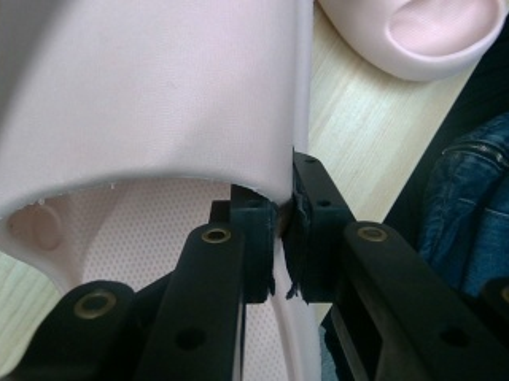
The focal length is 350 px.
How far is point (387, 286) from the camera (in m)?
0.062
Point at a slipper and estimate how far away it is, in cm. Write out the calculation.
Pixel: (423, 38)
Opposite edges: (345, 40), (493, 40)
Size in pixels = 493 − 345 = 148 px
Physical size ≈ 9.8 cm
Distance from the camera = focal length × physical size ÷ size in pixels = 350 × 9.8 ÷ 148 = 23.2 cm
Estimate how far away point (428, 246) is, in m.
0.335
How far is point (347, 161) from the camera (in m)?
0.273
